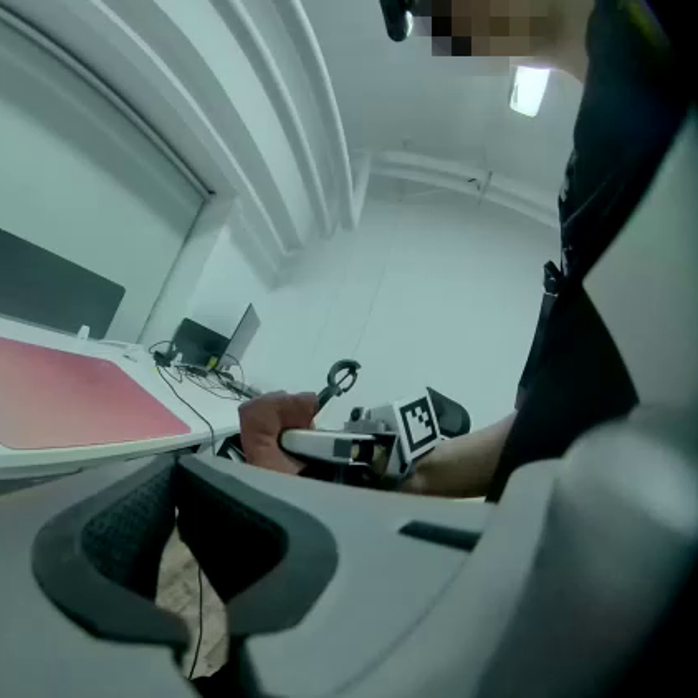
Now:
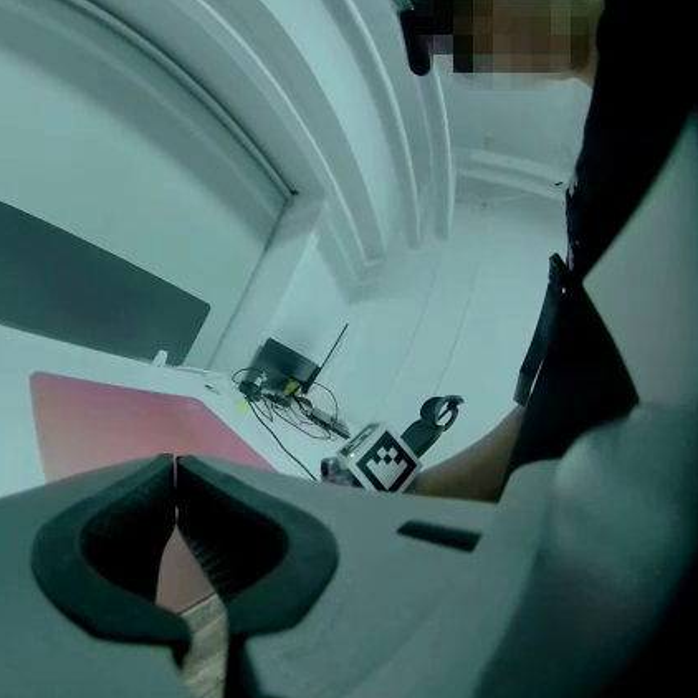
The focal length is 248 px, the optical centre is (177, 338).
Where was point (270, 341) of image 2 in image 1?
[186, 320]
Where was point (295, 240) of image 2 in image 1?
[209, 233]
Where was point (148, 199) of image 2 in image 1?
[74, 201]
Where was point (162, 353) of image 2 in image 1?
[85, 327]
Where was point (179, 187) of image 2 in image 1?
[102, 190]
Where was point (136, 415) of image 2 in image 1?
[55, 363]
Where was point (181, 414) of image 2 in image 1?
[93, 367]
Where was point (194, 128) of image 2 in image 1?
[117, 139]
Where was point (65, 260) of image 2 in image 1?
[3, 252]
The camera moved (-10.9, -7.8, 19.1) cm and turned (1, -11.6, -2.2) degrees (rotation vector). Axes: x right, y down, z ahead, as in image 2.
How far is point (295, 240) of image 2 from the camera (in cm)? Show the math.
In image 1: (209, 233)
Lens distortion: too large to triangulate
Depth by eye: about 116.3 cm
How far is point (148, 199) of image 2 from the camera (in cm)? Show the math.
In image 1: (74, 201)
Lens distortion: too large to triangulate
Depth by eye: about 83.2 cm
